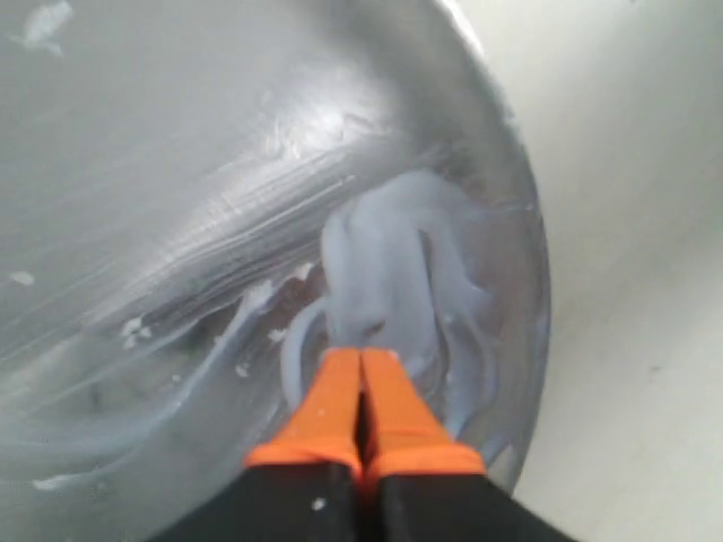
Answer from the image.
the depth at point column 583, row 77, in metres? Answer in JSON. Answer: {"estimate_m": 0.166}
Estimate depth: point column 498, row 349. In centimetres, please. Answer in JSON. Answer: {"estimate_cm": 16.8}
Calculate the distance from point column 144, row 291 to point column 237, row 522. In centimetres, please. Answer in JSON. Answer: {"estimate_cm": 10.8}
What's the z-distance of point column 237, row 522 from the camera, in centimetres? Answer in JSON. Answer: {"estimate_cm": 6.0}
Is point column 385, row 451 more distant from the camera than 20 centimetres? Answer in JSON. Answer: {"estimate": false}
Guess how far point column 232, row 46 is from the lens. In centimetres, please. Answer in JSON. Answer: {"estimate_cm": 14.9}
